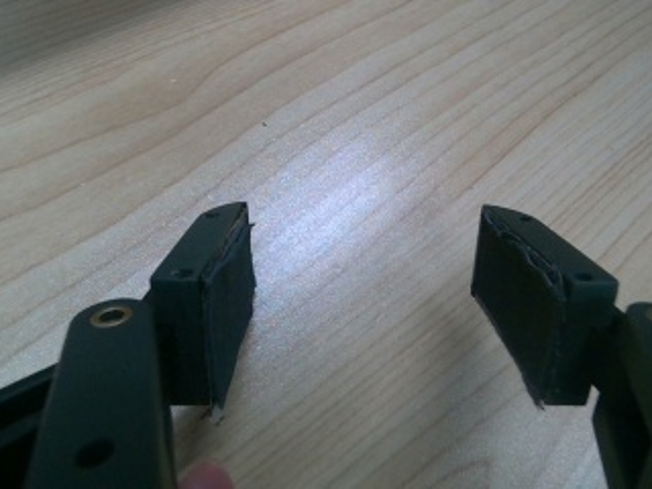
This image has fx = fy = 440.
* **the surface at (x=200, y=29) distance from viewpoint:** 13.7cm.
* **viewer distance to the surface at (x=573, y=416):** 10.9cm.
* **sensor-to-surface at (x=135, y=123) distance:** 12.1cm.
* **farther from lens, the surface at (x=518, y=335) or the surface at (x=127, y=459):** The surface at (x=518, y=335).
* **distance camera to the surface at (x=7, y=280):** 10.1cm.
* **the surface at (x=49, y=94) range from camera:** 12.0cm.
